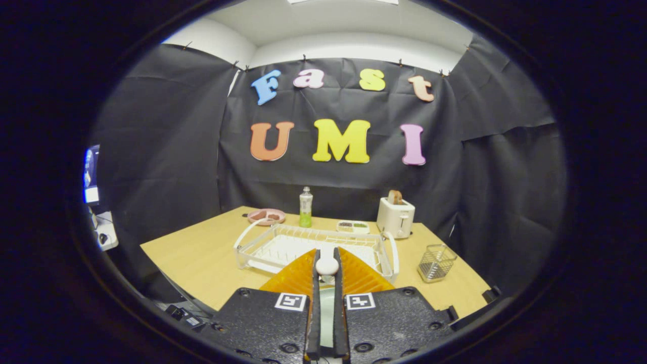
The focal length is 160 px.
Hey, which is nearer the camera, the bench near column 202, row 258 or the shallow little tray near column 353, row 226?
The bench
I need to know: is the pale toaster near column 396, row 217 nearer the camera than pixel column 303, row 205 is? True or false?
True
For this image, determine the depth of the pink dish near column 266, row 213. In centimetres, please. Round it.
84 centimetres
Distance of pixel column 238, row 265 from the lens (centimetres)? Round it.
34 centimetres
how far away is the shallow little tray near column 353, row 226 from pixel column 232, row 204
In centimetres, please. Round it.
83 centimetres
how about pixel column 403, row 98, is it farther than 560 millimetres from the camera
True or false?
True
